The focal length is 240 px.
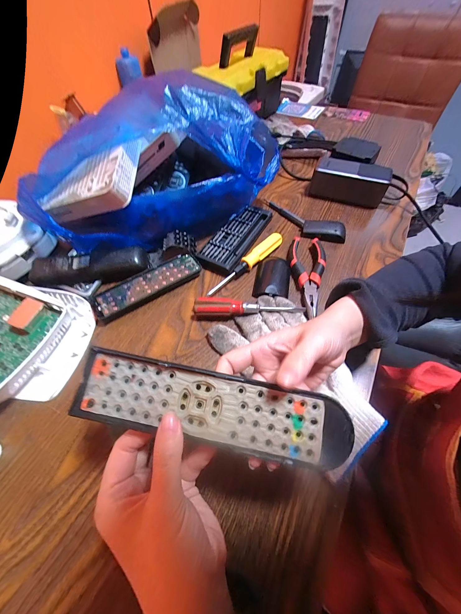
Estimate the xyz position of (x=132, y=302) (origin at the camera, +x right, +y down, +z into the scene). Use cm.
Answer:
(-13.2, -0.6, 32.2)

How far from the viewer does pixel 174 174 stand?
16.97 inches

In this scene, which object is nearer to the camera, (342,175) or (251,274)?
(251,274)

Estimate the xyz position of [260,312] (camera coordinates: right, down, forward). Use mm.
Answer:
(39, 7, 311)

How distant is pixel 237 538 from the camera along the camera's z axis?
0.654 ft

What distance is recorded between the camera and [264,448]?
0.162 meters

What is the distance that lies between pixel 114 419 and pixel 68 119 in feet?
1.838

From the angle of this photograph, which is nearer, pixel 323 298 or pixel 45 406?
pixel 45 406

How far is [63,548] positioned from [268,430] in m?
0.202

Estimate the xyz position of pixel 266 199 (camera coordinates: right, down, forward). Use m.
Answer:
(0.067, -0.202, 0.447)

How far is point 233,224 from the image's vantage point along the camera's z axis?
1.320 ft

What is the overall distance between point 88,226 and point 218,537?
0.414 m

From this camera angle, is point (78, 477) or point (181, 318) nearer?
point (78, 477)

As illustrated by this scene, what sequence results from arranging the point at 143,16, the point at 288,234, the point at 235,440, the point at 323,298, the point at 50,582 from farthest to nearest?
the point at 143,16, the point at 288,234, the point at 323,298, the point at 50,582, the point at 235,440

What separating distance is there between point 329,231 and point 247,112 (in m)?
0.218

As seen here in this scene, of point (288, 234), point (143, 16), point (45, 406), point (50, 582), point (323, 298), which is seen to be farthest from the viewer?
point (143, 16)

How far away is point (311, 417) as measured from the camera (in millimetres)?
166

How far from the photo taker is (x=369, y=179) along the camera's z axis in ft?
1.304

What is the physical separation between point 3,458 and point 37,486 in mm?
49

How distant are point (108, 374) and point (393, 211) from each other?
19.95 inches

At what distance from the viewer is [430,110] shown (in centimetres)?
83.7

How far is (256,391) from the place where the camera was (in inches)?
6.70

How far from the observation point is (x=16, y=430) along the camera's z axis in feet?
0.811
